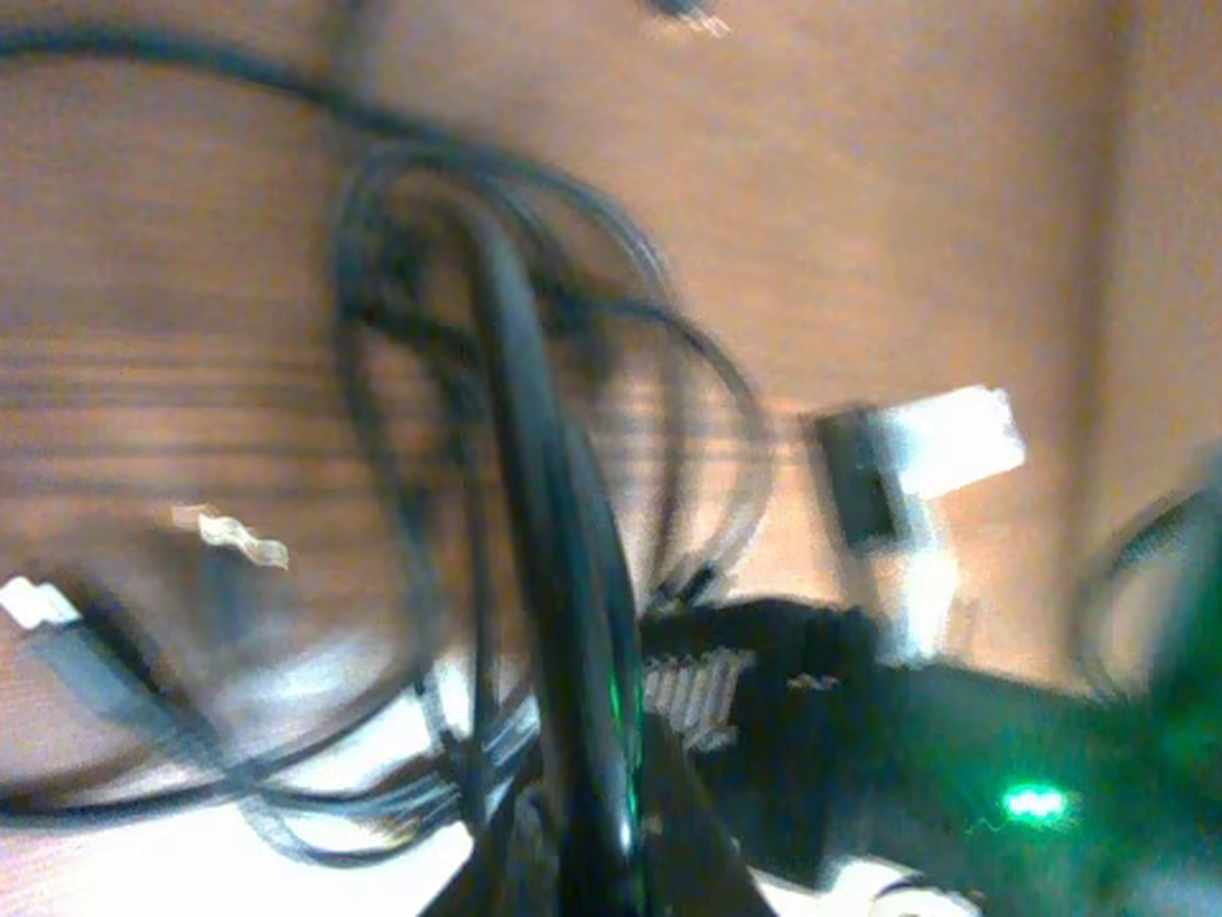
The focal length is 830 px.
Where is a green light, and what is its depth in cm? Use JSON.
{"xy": [1034, 801], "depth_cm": 18.6}
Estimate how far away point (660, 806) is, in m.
0.070
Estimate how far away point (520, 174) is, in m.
0.254
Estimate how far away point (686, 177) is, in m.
0.312
